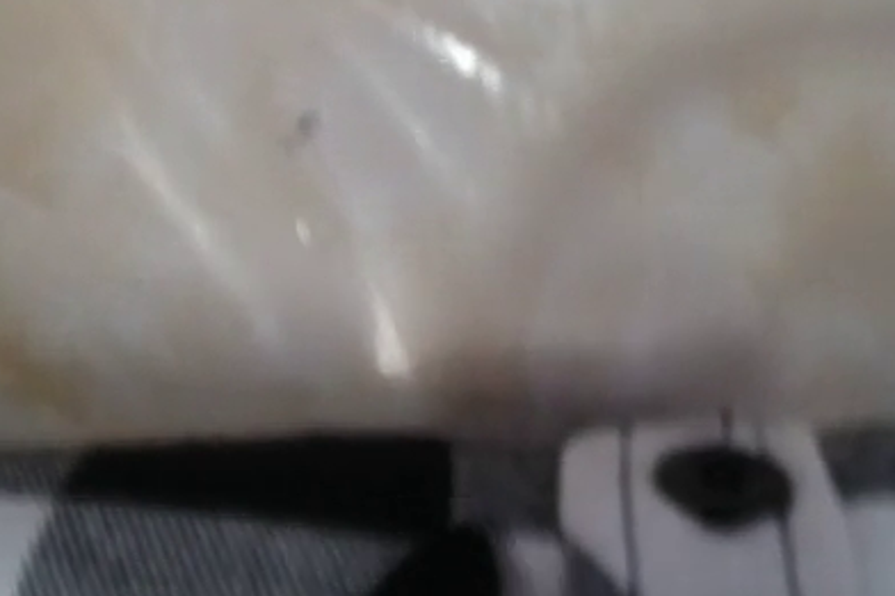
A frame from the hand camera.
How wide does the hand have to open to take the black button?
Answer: 1.2 cm.
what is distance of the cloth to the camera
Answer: 9.6 cm.
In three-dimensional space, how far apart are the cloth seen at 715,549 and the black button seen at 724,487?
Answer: 0.7 cm.
